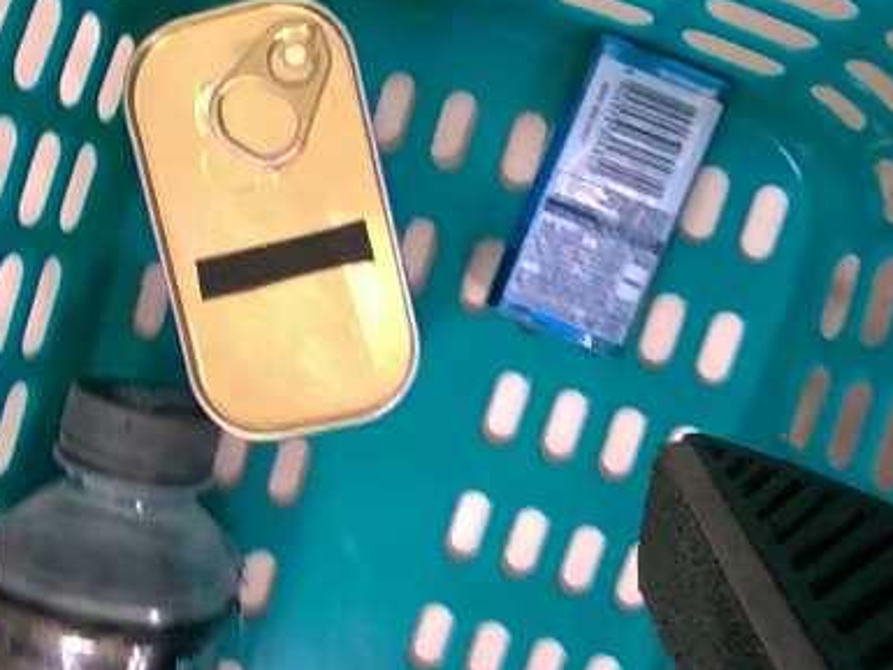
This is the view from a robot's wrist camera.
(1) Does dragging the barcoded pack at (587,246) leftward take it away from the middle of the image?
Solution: no
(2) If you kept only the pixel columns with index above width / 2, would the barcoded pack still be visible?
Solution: yes
